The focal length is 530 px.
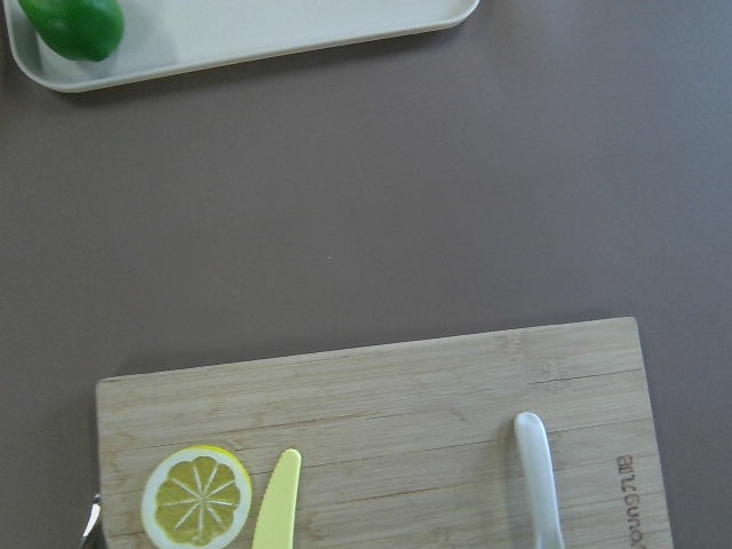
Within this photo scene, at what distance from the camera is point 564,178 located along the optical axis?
35.9 centimetres

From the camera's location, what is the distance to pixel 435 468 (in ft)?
1.014

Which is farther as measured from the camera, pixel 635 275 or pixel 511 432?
pixel 635 275

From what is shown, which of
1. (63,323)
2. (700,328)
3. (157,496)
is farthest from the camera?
(700,328)

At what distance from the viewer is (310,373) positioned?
12.10 inches

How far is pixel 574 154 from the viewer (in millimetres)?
362

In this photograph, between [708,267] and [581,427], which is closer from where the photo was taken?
[581,427]

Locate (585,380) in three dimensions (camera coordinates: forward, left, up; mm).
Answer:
(327, -134, -63)

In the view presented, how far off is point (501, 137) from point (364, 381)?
18.6cm

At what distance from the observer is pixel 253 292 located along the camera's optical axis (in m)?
0.325

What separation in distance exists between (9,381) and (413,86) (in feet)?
1.002

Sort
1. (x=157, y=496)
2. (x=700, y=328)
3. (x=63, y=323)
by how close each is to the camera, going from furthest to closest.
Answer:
1. (x=700, y=328)
2. (x=63, y=323)
3. (x=157, y=496)

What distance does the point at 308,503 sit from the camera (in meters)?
0.296

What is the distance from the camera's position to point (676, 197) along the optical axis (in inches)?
14.38

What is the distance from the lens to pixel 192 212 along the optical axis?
1.076 feet

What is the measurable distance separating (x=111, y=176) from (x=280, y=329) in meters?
0.140

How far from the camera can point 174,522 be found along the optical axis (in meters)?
0.283

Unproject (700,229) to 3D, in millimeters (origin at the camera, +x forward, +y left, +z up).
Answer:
(364, -229, 33)

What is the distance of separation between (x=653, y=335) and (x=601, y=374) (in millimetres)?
52

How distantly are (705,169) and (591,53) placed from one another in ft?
0.373

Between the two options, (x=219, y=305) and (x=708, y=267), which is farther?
(x=708, y=267)

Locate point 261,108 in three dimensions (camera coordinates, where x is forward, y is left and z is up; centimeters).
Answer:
(34.3, 6.8, 10.9)

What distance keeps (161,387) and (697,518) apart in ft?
1.105
